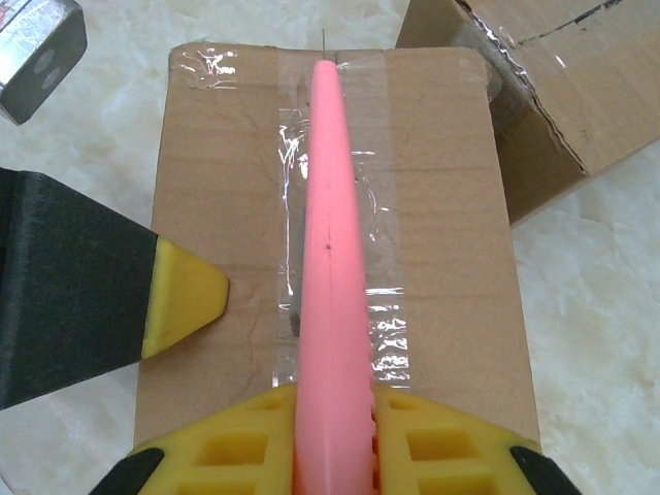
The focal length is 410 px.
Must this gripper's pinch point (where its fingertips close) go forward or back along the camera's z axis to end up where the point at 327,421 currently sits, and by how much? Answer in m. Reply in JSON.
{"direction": "back", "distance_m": 0.029}

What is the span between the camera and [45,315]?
0.095 m

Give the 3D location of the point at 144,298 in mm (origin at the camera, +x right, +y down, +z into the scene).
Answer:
(-52, 13, 114)

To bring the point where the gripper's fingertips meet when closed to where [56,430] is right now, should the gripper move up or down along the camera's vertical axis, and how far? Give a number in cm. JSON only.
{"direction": "down", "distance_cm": 8.5}

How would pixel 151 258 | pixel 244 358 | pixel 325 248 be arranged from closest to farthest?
1. pixel 325 248
2. pixel 151 258
3. pixel 244 358

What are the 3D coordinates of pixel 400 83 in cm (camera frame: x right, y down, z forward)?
(3.0, -7.1, 17.1)

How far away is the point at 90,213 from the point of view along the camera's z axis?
10.3 centimetres

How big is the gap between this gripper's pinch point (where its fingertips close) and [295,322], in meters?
0.052

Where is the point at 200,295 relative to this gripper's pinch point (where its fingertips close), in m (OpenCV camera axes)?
(-0.042, -0.021, 0.037)

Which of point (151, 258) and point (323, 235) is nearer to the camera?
point (323, 235)

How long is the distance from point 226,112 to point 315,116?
0.224ft

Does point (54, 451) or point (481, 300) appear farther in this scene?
point (54, 451)

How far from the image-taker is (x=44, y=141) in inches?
12.81

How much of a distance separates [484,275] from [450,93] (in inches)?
3.11

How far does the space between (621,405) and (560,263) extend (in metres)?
0.117

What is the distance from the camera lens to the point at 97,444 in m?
0.270

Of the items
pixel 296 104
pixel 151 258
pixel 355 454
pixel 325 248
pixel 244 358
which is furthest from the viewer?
pixel 296 104

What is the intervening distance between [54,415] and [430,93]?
30.8 cm

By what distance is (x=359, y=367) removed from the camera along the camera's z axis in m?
0.070

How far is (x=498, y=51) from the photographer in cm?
18.3

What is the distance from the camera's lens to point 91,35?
1.170 ft

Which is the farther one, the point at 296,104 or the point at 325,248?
the point at 296,104

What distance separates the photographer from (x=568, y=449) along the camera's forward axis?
11.72 inches

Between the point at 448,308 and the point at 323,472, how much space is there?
9.8 cm

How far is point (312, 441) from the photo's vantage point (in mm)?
63

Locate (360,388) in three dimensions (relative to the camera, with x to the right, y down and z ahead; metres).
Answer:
(0.005, 0.023, 0.069)
